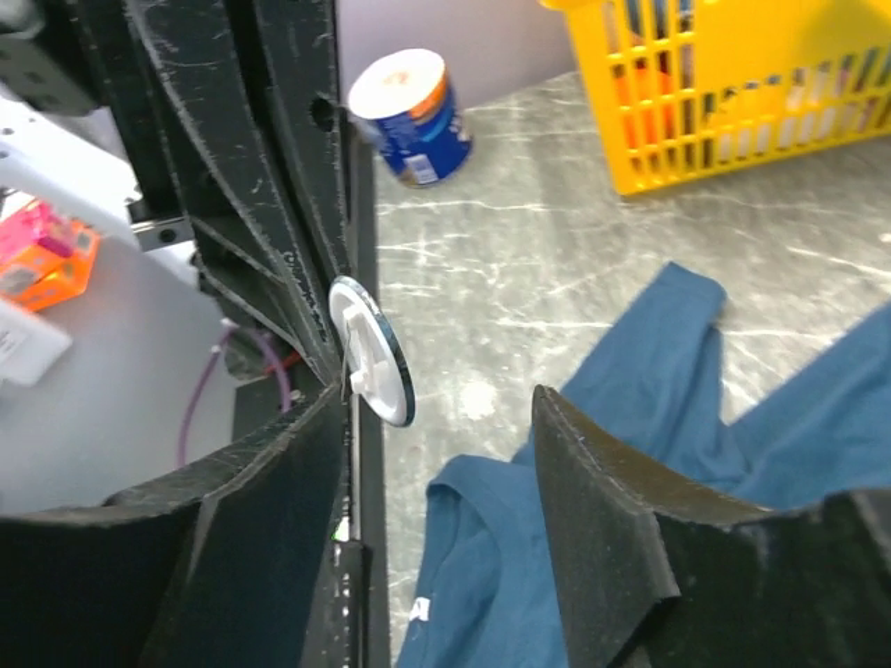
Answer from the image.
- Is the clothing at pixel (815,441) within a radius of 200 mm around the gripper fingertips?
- No
